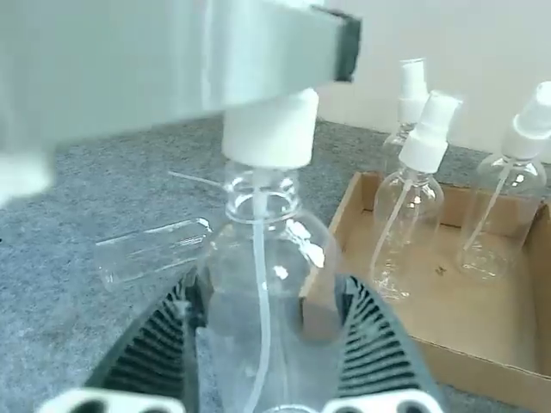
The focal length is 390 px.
Prompt: Ranking the box floor near <466, 339> and the spot at pixel <48, 264> by distance from the camera, which comes out farther?
Response: The spot at pixel <48, 264>.

Prompt: Ranking the spot at pixel <79, 181> and the spot at pixel <207, 126> by distance from the camera, which comes out farther?
Response: The spot at pixel <207, 126>.

Prompt: Ranking the spot at pixel <421, 143> and the spot at pixel <405, 295> by distance from the camera, which comes out farther?
Response: The spot at pixel <405, 295>.

